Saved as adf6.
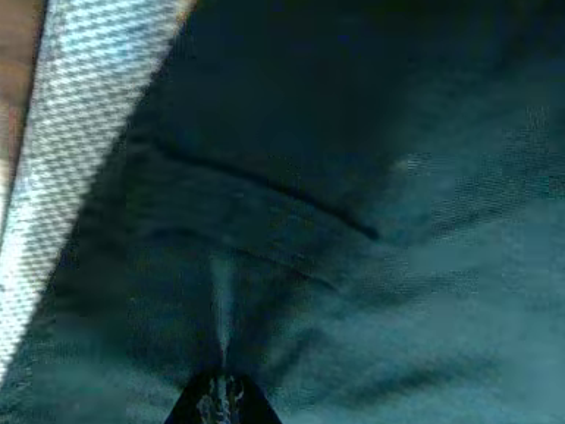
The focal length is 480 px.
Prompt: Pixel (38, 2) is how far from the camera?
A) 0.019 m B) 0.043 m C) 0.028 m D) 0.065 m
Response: D

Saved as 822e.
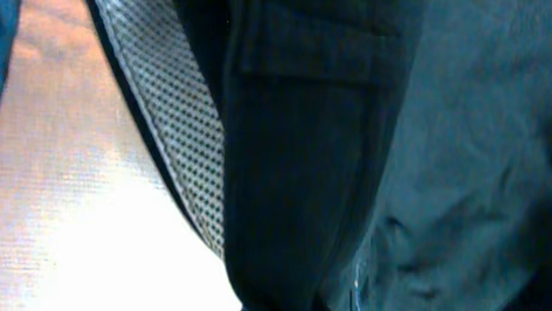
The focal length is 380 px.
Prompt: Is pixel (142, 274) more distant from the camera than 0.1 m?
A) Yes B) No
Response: A

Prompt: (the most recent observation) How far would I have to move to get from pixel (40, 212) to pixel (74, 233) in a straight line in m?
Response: 0.020 m

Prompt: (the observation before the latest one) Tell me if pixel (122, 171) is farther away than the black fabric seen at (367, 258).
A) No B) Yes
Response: A

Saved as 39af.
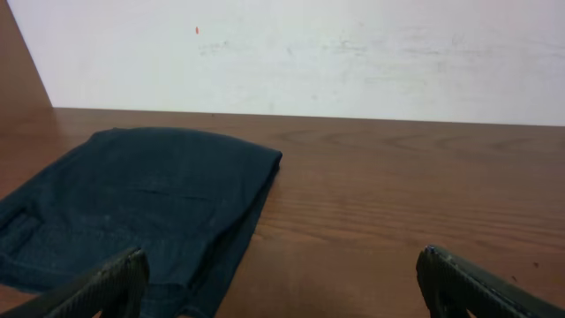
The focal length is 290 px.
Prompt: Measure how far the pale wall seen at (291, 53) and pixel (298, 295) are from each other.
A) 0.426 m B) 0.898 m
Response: A

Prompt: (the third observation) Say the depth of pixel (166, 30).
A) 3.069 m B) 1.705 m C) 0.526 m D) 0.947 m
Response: C

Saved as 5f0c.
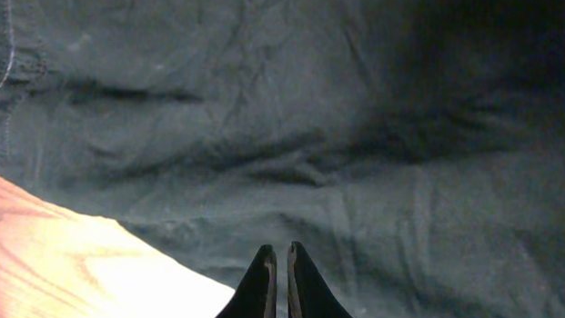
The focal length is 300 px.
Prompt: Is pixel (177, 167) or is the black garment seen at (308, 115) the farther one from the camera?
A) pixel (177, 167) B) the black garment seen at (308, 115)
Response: A

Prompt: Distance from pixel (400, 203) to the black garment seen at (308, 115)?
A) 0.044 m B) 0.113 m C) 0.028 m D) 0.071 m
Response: D

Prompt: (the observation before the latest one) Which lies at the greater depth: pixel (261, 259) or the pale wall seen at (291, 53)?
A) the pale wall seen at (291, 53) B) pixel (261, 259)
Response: A

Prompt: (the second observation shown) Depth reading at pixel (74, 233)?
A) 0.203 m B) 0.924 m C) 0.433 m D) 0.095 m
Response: A

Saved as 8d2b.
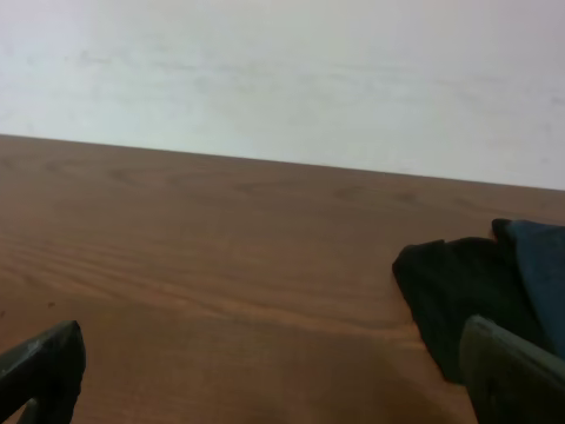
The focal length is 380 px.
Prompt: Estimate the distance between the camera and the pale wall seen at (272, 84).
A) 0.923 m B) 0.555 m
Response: B

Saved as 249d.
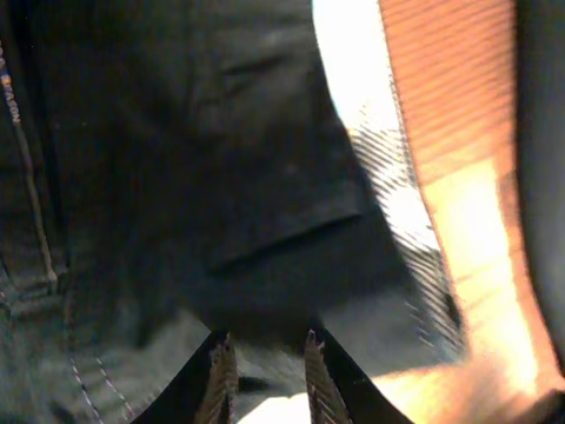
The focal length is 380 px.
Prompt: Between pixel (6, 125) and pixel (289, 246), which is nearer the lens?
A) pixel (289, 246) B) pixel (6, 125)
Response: B

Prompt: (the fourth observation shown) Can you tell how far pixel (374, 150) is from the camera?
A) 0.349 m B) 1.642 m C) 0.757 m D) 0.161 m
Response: D

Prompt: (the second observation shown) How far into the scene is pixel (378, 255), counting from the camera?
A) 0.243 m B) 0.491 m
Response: A

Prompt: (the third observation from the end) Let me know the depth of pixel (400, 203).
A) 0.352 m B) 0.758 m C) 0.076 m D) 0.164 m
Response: D

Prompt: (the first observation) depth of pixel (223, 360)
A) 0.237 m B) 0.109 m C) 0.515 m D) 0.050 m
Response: B

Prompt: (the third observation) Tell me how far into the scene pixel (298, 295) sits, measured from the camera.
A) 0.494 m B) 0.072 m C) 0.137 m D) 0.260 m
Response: D

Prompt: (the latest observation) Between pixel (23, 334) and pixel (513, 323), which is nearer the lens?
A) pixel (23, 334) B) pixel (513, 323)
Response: A

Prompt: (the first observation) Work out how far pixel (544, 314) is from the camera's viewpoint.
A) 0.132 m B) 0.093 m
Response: A

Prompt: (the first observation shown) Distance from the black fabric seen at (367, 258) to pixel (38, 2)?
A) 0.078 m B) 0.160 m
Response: A

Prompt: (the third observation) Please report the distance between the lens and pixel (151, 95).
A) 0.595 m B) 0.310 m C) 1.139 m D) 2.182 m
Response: A

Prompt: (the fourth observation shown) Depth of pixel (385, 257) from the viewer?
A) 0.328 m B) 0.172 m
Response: B

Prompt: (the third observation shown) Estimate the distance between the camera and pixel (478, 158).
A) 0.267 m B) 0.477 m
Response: B

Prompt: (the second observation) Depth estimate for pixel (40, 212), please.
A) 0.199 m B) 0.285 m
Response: A

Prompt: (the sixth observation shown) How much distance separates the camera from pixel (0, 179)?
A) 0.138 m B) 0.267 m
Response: A

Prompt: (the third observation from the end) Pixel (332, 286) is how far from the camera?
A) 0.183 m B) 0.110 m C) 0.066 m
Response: A

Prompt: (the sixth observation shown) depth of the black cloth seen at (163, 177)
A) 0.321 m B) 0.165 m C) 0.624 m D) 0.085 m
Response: B

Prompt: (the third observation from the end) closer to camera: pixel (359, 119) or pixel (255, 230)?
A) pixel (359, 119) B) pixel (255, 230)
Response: A

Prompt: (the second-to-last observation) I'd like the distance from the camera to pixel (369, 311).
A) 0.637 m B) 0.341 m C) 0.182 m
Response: B

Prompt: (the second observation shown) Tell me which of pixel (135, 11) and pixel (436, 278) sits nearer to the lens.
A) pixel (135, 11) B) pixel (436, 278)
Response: A

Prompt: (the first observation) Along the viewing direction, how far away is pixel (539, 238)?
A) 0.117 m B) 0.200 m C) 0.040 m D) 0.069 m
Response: A

